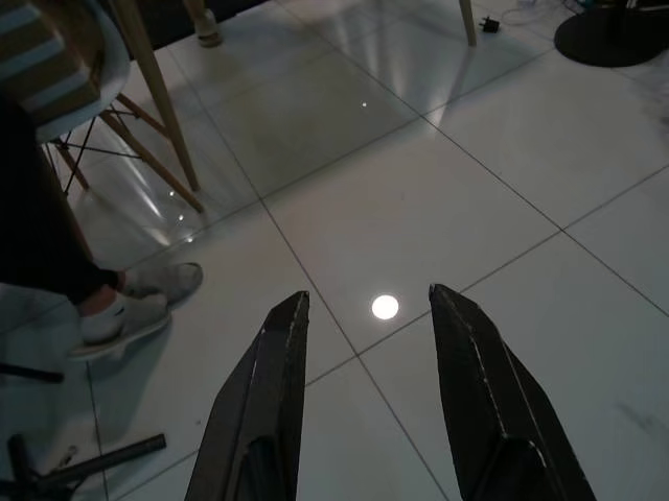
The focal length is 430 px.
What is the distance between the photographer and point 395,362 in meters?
0.862

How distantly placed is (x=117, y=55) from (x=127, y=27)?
87 millimetres

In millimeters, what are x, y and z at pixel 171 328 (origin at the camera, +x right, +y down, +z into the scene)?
(-393, 185, 1004)

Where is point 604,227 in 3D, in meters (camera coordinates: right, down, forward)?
(0.598, -0.052, 0.957)

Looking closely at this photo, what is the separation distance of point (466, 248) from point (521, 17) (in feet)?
3.443

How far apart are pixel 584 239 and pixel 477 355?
3.325 ft

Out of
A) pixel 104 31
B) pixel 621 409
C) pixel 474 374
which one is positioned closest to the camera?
pixel 474 374

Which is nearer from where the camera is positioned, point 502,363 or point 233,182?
point 502,363

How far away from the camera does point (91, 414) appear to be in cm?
91.9

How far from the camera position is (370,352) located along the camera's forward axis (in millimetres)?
883

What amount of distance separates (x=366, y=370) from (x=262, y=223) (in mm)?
496

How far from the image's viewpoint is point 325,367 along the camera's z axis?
87.8 centimetres

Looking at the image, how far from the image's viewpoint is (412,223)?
41.59 inches

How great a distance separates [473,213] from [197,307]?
0.706 metres

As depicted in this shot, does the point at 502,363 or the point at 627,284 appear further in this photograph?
the point at 627,284

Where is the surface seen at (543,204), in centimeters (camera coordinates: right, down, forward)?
(48.9, -11.0, 102.2)

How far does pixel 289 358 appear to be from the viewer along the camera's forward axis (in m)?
0.083

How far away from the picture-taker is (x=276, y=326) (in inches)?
4.11

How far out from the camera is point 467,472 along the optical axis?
0.271ft

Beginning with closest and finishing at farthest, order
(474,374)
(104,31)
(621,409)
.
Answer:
(474,374) < (621,409) < (104,31)

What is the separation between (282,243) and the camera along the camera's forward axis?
1095 mm

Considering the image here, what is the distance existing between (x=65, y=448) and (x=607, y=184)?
4.435 feet

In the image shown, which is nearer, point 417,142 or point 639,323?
point 639,323
